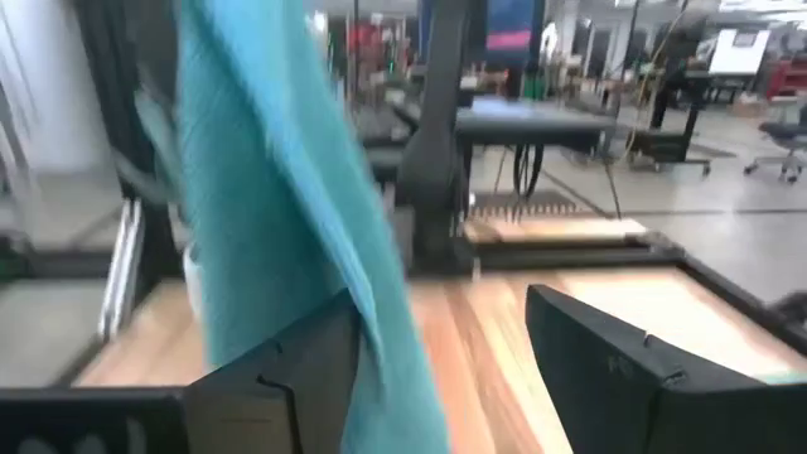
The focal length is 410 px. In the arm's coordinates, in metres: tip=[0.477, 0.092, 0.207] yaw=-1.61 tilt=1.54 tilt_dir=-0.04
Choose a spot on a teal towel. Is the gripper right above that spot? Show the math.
Teal towel: at (293, 235)
Going straight down, the gripper lands: below the picture
Gap right in the picture ~ -0.041 m
Gap up in the picture ~ 0.002 m
Picture right, in the arm's axes = (cos(yaw), sin(yaw)) = (cos(-1.61), sin(-1.61)) = (-0.039, -0.999)
Picture up, in the arm's axes = (-sin(yaw), cos(yaw)) = (0.999, -0.039)
Move = gap right * picture right + gap up * picture up = -0.041 * (-0.039, -0.999) + 0.002 * (0.999, -0.039) = (0.004, 0.041) m
New position = tip + move = (0.477, 0.092) + (0.004, 0.041) = (0.481, 0.133) m
Length of the move = sqrt(0.004**2 + 0.041**2) = 0.041 m
Lined up (within 0.02 m)? 0.041 >= 0.02, so no
